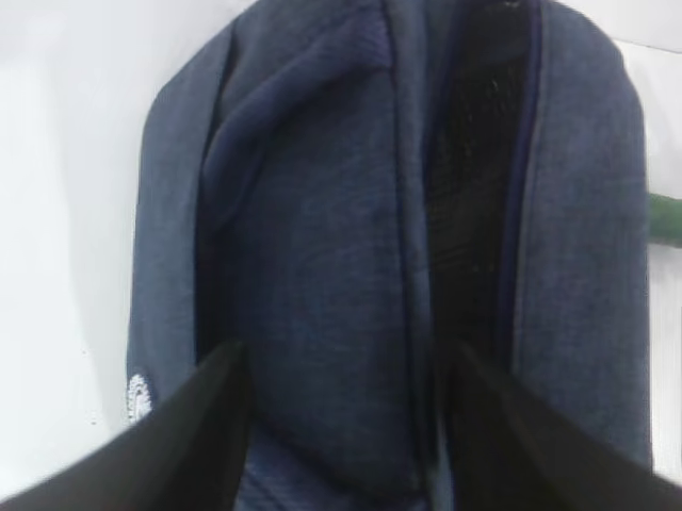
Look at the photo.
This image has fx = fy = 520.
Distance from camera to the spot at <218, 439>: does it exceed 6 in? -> No.
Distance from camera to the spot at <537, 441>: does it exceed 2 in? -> Yes.
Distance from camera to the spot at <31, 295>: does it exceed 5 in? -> Yes.
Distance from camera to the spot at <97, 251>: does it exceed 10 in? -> No.
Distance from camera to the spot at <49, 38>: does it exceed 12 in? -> No.
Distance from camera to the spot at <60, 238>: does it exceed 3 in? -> Yes.
